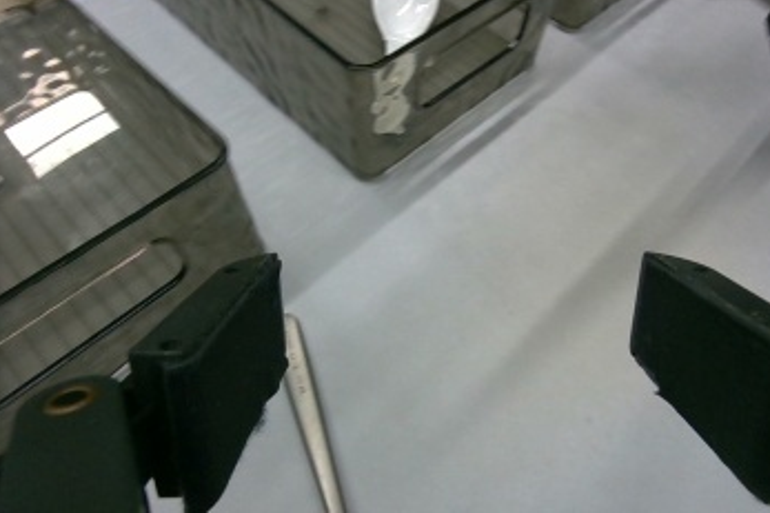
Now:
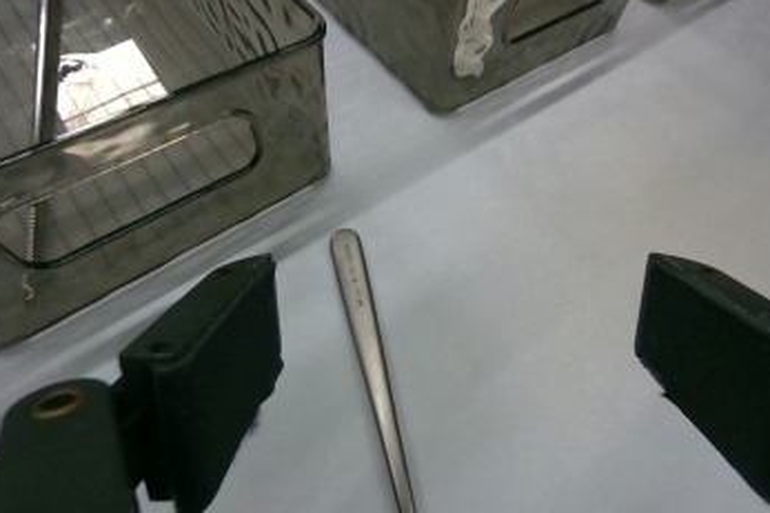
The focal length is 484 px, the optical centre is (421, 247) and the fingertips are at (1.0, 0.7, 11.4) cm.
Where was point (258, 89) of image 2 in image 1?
[172, 217]
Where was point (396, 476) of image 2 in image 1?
out of view
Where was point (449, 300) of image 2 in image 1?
[388, 373]
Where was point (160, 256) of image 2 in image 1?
[109, 367]
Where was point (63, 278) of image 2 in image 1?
[12, 411]
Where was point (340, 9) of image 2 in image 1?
[261, 83]
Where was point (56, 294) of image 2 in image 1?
[9, 420]
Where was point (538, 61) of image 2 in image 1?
[460, 110]
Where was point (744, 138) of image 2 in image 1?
[662, 164]
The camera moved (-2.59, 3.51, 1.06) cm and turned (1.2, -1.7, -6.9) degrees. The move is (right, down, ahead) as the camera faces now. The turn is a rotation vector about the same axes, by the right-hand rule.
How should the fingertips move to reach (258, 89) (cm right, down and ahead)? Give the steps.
Match in image 1: (172, 217)
Lens distortion: small
Without the rotation = (172, 217) rotated by (-1.2, 1.7, 6.9) degrees = (195, 199)
Disparity in y = 199 − 89 = 110 px
Pixels from centre = 199 − 247 = -48 px
Depth = (focal length × move down − pixels from centre × move ahead) / disparity = (484 × 3.51 − (-48) × 1.06) / 110 = (1698.84 − (-50.88)) / 110 = 1749.72 / 110 = 15.9 cm
Right of the camera = (x − centre x) × depth / focal length = (258 − 421) × 15.9 / 484 = -5.4 cm
Down from the camera = (y − centre y) × depth / focal length = (89 − 247) × 15.9 / 484 = -5.2 cm
Offset = (right, down, depth) − fingertips = (-5.4, -5.2, 15.9) − (1.0, 0.7, 11.4) = (-6.4, -5.9, 4.5) cm
Between the fingers? no
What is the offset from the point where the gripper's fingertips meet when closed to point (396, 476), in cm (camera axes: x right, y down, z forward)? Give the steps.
Match in image 1: out of view, so can't triangulate
Depth ≈ 16.1 cm
Right of the camera = (x − centre x) × depth / focal length = (396 − 421) × 16.1 / 484 = -0.8 cm
Down from the camera = (y − centre y) × depth / focal length = (476 − 247) × 16.1 / 484 = 7.6 cm
Offset = (right, down, depth) − fingertips = (-0.8, 7.6, 16.1) − (1.0, 0.7, 11.4) = (-1.8, 6.9, 4.7) cm
Between the fingers? no
